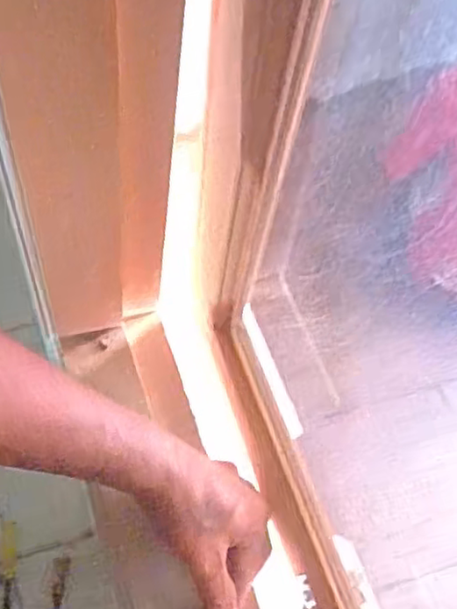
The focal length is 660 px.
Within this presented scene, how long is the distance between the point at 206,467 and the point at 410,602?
1.143m

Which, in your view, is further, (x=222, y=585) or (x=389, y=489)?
(x=389, y=489)

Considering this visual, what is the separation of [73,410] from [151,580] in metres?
1.012

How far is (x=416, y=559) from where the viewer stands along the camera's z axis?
1437 mm

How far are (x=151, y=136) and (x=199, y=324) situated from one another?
15.3cm

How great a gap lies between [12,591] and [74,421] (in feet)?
3.402

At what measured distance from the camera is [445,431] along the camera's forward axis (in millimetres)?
1615

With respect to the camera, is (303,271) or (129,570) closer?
(129,570)

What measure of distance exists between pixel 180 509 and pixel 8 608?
98.1cm

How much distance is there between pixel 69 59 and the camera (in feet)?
1.421

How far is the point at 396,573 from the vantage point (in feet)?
4.632

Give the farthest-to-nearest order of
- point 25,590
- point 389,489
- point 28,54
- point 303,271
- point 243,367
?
point 389,489 > point 303,271 > point 25,590 > point 243,367 > point 28,54

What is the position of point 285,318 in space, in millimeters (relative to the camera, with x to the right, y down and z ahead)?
(122, 32, 1437)

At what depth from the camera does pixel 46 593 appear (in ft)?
4.022

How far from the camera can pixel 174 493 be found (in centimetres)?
42.0

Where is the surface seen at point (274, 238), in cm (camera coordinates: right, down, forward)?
(9.0, -12.7, 133.0)

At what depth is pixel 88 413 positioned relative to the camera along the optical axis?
38.1 cm

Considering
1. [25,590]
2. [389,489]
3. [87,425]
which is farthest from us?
[389,489]

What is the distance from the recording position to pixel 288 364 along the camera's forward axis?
1.487m

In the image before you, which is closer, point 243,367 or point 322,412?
point 243,367

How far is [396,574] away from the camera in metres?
1.410

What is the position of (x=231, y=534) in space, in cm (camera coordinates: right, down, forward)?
(0.2, 15.7, 43.7)

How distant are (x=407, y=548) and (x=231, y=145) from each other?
1.265m
